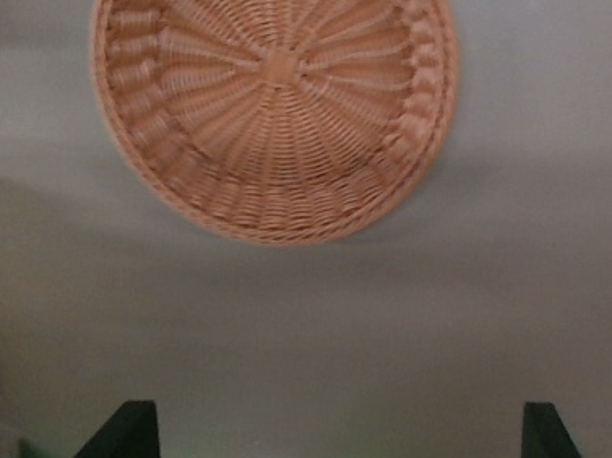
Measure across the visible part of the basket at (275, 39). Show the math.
Real span ≈ 28.8 cm
Edge pixels: (93, 56), (456, 56)
Span in pixels = 456 − 93 = 363 px
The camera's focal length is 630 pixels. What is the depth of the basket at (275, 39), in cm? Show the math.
Depth = focal length × real span ÷ span in pixels = 630 × 28.8 ÷ 363 = 50.0 cm
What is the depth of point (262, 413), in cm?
65.9
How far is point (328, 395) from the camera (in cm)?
65.1
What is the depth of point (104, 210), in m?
0.594
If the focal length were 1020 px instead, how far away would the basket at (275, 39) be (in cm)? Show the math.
Depth = focal length × real span ÷ span in pixels = 1020 × 28.8 ÷ 363 = 80.9 cm
